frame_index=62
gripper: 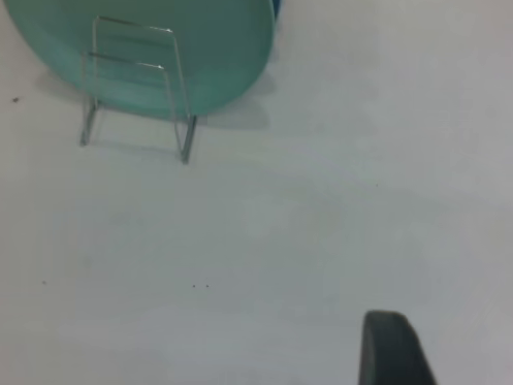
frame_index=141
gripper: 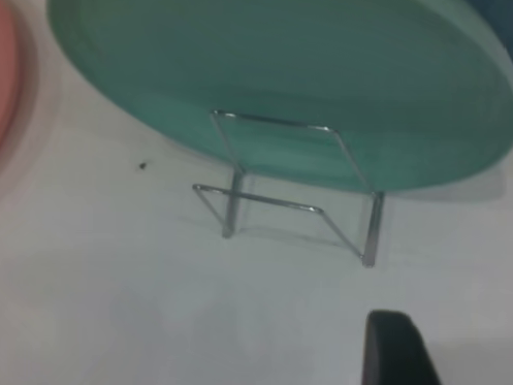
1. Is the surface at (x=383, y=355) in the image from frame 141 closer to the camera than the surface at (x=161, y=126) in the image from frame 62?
Yes
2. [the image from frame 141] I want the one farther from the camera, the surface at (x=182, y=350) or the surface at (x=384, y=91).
The surface at (x=182, y=350)
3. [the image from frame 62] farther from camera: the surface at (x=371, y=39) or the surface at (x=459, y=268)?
The surface at (x=371, y=39)
